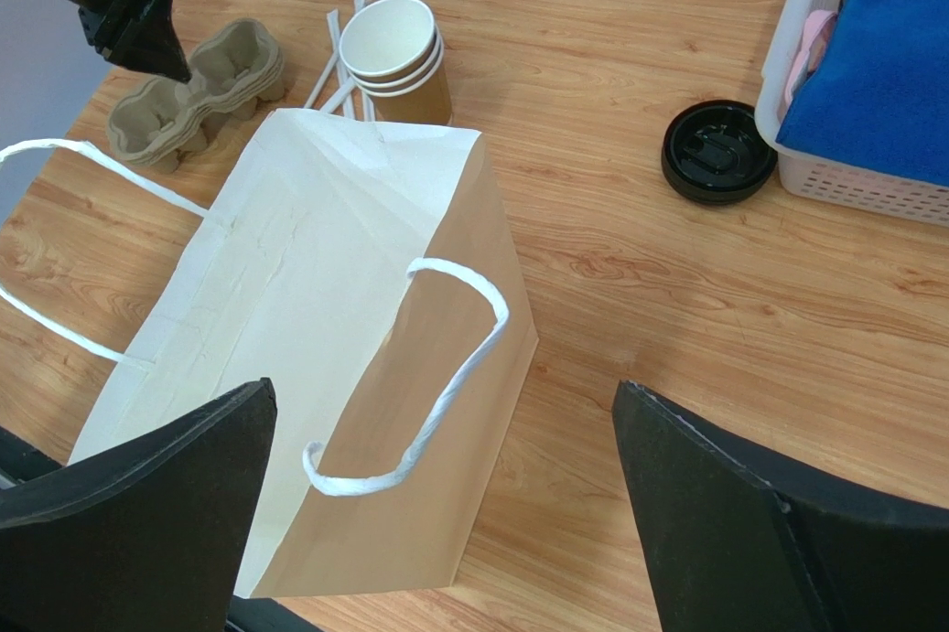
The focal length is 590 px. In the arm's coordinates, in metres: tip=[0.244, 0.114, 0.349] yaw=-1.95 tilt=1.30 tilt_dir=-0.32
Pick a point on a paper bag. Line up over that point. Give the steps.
Paper bag: pixel (392, 344)
Spot straight below the gripper: (546, 519)
Offset right in the picture ≈ -0.038 m
Offset up in the picture ≈ 0.045 m
Picture right, in the arm's axes = (cos(yaw), sin(yaw)) = (cos(-1.95), sin(-1.95)) = (-0.370, -0.929)
Picture up, in the arm's axes = (-sin(yaw), cos(yaw)) = (0.929, -0.370)
Move = offset right * picture right + offset up * picture up = -0.038 * (-0.370, -0.929) + 0.045 * (0.929, -0.370) = (0.056, 0.019) m
New position = tip + move = (0.244, 0.114) + (0.056, 0.019) = (0.300, 0.133) m
Distance to move = sqrt(0.056^2 + 0.019^2) = 0.059 m
Lined up to begin with (within 0.02 m)? 0.059 >= 0.02, so no
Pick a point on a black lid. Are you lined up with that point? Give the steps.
Black lid: pixel (717, 154)
Spot straight below the gripper: (546, 519)
Offset right in the picture ≈ 0.167 m
Offset up in the picture ≈ 0.286 m
Picture right, in the arm's axes = (cos(yaw), sin(yaw)) = (cos(-1.95), sin(-1.95)) = (-0.370, -0.929)
Picture up, in the arm's axes = (-sin(yaw), cos(yaw)) = (0.929, -0.370)
Move = offset right * picture right + offset up * picture up = 0.167 * (-0.370, -0.929) + 0.286 * (0.929, -0.370) = (0.204, -0.261) m
New position = tip + move = (0.244, 0.114) + (0.204, -0.261) = (0.448, -0.147) m
Distance to move = sqrt(0.204^2 + (-0.261)^2) = 0.331 m
Lined up (within 0.02 m)? 0.331 >= 0.02, so no
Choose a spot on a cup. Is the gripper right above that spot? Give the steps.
Cup: pixel (392, 48)
Spot straight below the gripper: (546, 519)
Offset right in the picture ≈ -0.093 m
Offset up in the picture ≈ 0.375 m
Picture right, in the arm's axes = (cos(yaw), sin(yaw)) = (cos(-1.95), sin(-1.95)) = (-0.370, -0.929)
Picture up, in the arm's axes = (-sin(yaw), cos(yaw)) = (0.929, -0.370)
Move = offset right * picture right + offset up * picture up = -0.093 * (-0.370, -0.929) + 0.375 * (0.929, -0.370) = (0.383, -0.052) m
New position = tip + move = (0.244, 0.114) + (0.383, -0.052) = (0.627, 0.062) m
Distance to move = sqrt(0.383^2 + (-0.052)^2) = 0.387 m
Lined up (within 0.02 m)? 0.387 >= 0.02, so no
